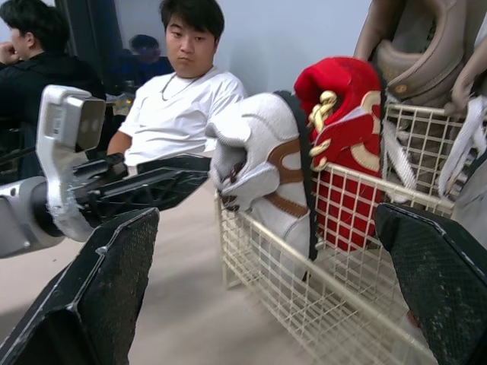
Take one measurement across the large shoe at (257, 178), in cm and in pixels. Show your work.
Physical size: about 7.0 cm
Edges: (214, 183), (309, 174)
Size in the image = sqrt((309 - 214)^2 + (183 - 174)^2) = 95 px
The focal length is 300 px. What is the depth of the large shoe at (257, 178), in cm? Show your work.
Depth = focal length * physical size / size in the image = 300 * 7.0 / 95 = 22.1 cm
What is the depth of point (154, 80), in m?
1.047
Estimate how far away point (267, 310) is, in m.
0.276
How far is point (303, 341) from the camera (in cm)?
23.1
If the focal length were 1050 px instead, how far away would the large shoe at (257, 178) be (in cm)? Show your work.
Depth = focal length * physical size / size in the image = 1050 * 7.0 / 95 = 77.4 cm
